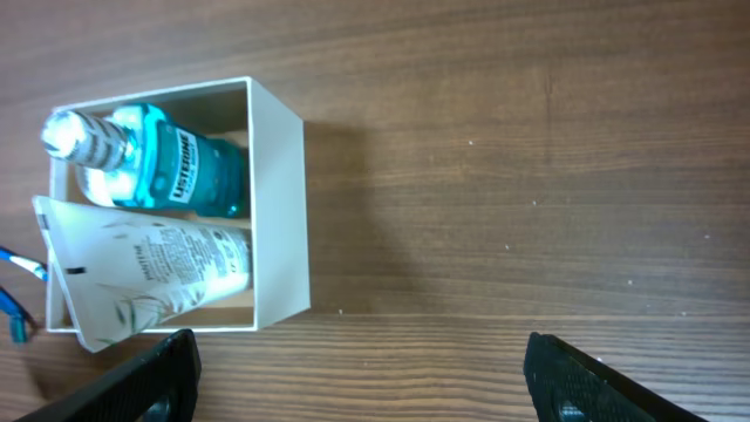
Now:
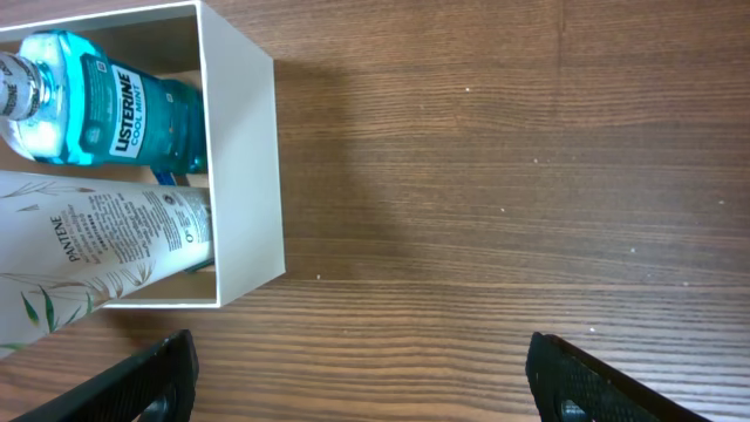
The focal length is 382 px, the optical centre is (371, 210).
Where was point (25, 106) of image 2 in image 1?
[114, 160]
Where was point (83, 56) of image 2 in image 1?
[158, 122]
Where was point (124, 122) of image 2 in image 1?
[182, 173]
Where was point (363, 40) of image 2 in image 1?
[380, 104]
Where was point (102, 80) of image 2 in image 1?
[169, 140]
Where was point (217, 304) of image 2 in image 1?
[254, 327]
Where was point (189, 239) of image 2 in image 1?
[233, 269]
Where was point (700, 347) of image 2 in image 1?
[706, 377]
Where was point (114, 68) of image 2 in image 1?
[177, 131]
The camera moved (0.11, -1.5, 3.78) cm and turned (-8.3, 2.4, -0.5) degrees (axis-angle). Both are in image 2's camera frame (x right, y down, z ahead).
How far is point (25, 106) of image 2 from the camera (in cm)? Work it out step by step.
Match in image 1: (114, 160)
Lens distortion: small
With the camera's turn undone = (114, 160) rotated by (8.3, -2.4, 0.5) degrees = (82, 97)
Disparity in x = 82 - 25 = 57 px
Pixels from centre = 82 - 371 = -289 px
Depth = (focal length * move right - pixels from centre * move ahead) / disparity = (382 * 0.11 - (-289) * 3.78) / 57 = (42.02 - (-1092.42)) / 57 = 1134.44 / 57 = 19.9 cm
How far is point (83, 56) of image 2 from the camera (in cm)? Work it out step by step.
Match in image 1: (158, 122)
Lens distortion: small
With the camera's turn undone = (158, 122) rotated by (8.3, -2.4, 0.5) degrees = (127, 56)
Disparity in x = 127 - 83 = 44 px
Pixels from centre = 127 - 371 = -244 px
Depth = (focal length * move right - pixels from centre * move ahead) / disparity = (382 * 0.11 - (-244) * 3.78) / 44 = (42.02 - (-922.32)) / 44 = 964.34 / 44 = 21.9 cm
